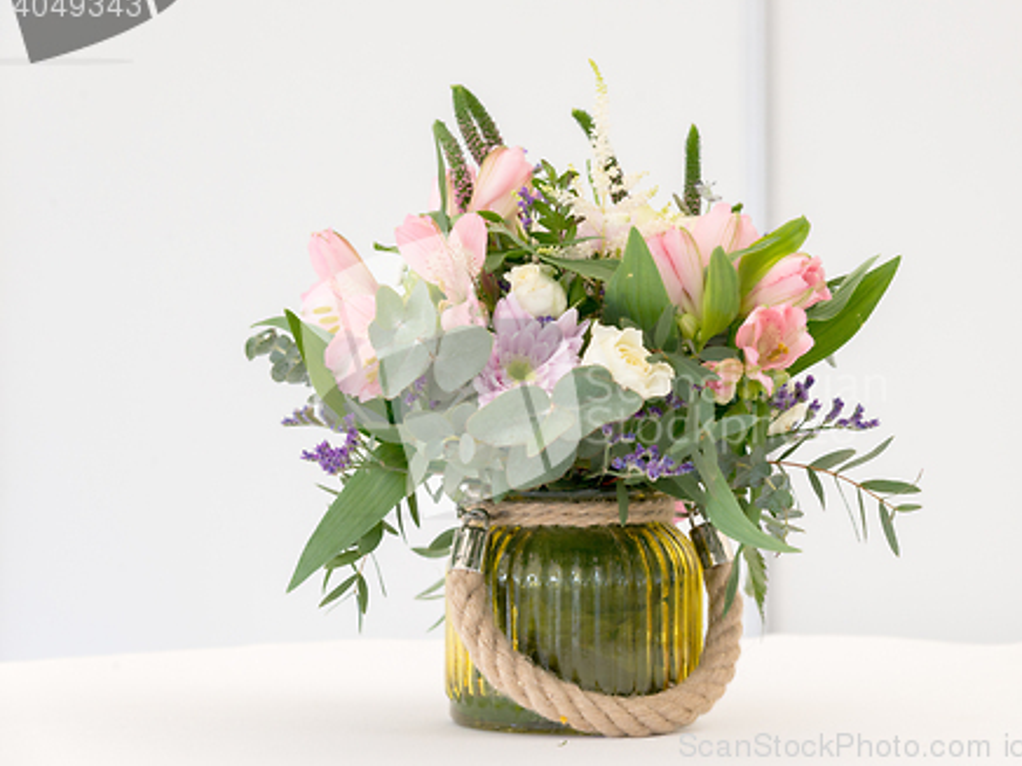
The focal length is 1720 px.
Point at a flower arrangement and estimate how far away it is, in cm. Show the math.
Pixel: (570, 354)
Opposite edges: (247, 350), (847, 340)
Span in pixels = √((847 - 247)² + (350 - 340)²) = 600 px
Real span ≈ 25.8 cm
Depth = focal length × real span / span in pixels = 1720 × 25.8 / 600 = 74.0 cm
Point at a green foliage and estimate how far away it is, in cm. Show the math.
Pixel: (355, 511)
Opposite edges: (289, 589), (402, 450)
Span in pixels = √((402 - 289)² + (589 - 450)²) = 179 px
Real span ≈ 7.8 cm
Depth = focal length × real span / span in pixels = 1720 × 7.8 / 179 = 74.9 cm
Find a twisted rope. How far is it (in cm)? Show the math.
Pixel: (594, 703)
Opposite edges: (467, 650), (730, 680)
Span in pixels = √((730 - 467)² + (680 - 650)²) = 265 px
Real span ≈ 11.5 cm
Depth = focal length × real span / span in pixels = 1720 × 11.5 / 265 = 74.6 cm
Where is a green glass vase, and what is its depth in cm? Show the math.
Pixel: (584, 614)
Opposite edges: (446, 673), (699, 568)
Span in pixels = √((699 - 446)² + (673 - 568)²) = 274 px
Real span ≈ 12.1 cm
Depth = focal length × real span / span in pixels = 1720 × 12.1 / 274 = 76.0 cm
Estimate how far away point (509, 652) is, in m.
0.74
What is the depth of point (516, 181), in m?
0.77
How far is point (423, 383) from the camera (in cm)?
73.5
